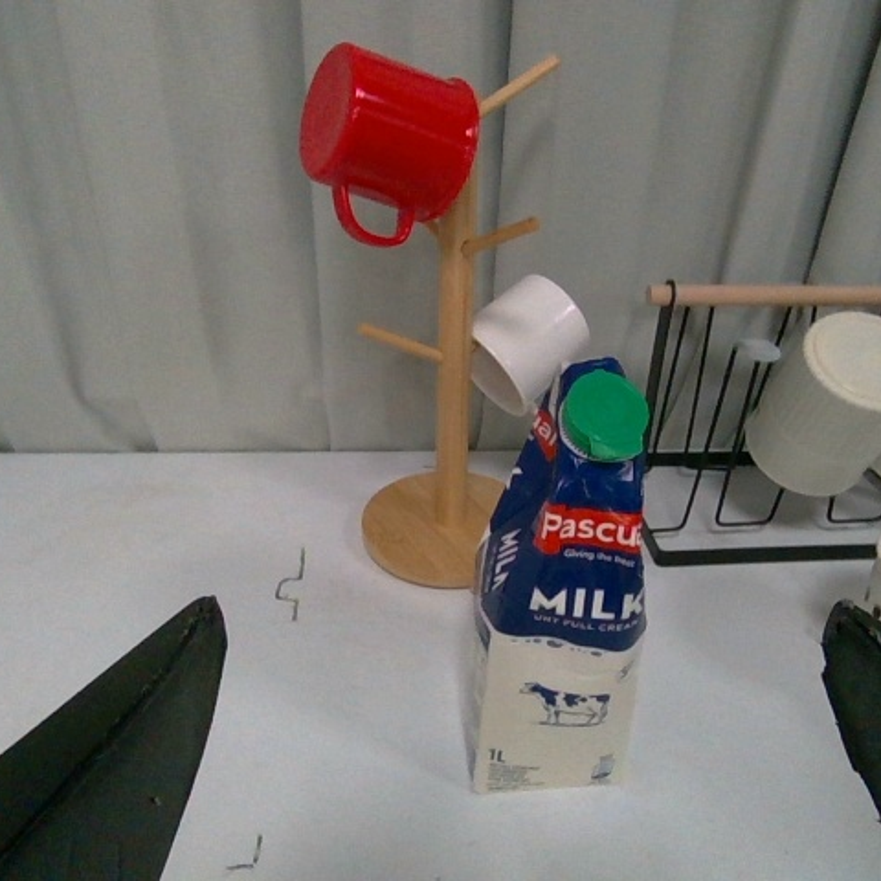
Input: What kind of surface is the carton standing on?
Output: A white tabletop
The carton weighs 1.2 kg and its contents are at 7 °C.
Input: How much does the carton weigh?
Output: The carton weighs 1.2 kg.
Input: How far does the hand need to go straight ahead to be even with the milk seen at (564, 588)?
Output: About 13.5 cm.
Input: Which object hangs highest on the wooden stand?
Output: A red mug
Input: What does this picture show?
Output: A blue and white milk carton with a green cap stands in front of a wooden mug tree holding a red mug and a white mug, with a black wire rack to the right.
